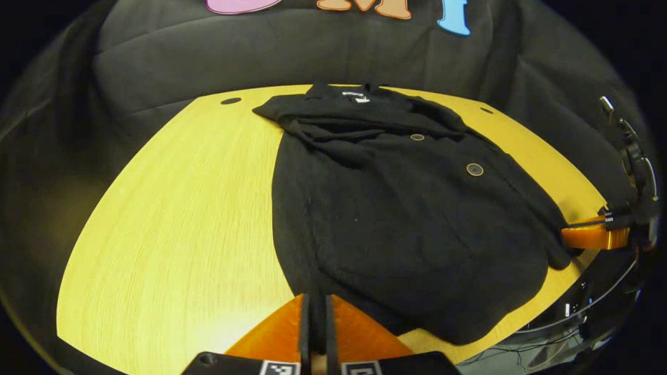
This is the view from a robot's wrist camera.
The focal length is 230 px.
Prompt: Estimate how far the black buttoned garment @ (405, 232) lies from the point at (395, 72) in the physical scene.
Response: 0.742 m

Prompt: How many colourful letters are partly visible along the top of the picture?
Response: Three letters

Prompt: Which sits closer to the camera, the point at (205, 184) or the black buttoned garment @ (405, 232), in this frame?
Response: The black buttoned garment @ (405, 232)

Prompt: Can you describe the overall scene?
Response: A dark piece of clothing is spread out on a light wooden table, with orange gripper fingers at the bottom and another orange-tipped gripper at the right. Black fabric hangs behind the table, with the lower parts of some colourful letters showing at the top.

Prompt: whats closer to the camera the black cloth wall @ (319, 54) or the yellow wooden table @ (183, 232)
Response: The yellow wooden table

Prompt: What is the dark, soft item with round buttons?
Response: It is a black garment lying on the table.

